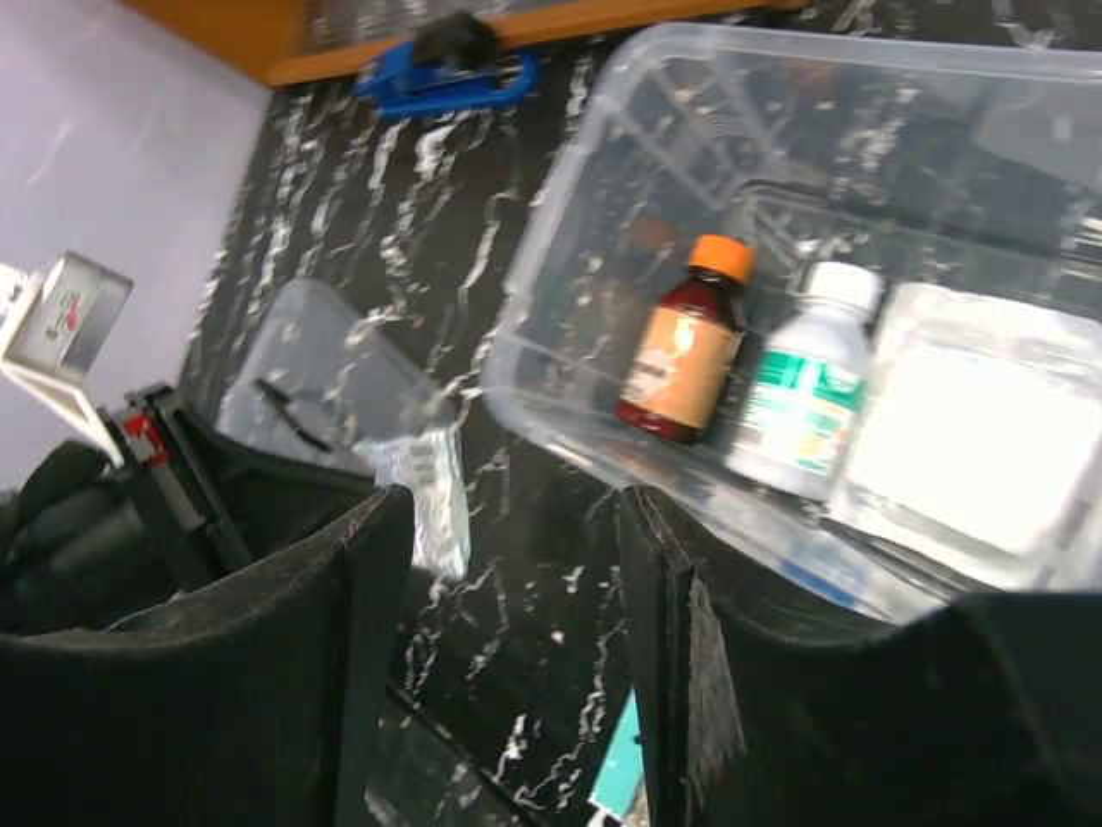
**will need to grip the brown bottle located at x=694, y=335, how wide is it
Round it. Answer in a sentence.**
Edge to edge, the brown bottle located at x=694, y=335 spans 4 cm.

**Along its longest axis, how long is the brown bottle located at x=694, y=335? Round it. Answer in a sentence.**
A ruler laid along the brown bottle located at x=694, y=335 would read about 10 cm.

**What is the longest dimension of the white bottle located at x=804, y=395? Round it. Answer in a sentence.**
The overall length of the white bottle located at x=804, y=395 works out to 10 cm.

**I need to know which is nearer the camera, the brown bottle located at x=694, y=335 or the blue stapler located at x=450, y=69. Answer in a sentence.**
Depth-wise, of the brown bottle located at x=694, y=335 and the blue stapler located at x=450, y=69, the nearer is the brown bottle.

